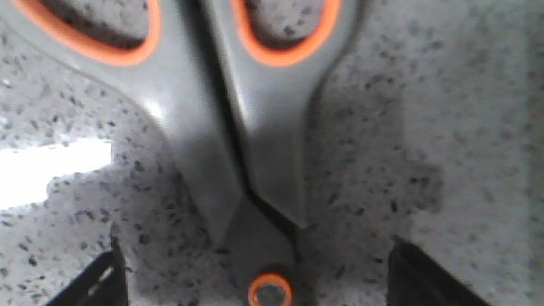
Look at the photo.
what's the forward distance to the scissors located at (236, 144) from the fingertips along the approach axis Around 0.015 m to go.
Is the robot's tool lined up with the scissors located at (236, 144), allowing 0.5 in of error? No.
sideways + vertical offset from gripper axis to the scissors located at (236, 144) You'd move 0.006 m to the left and 0.028 m up.
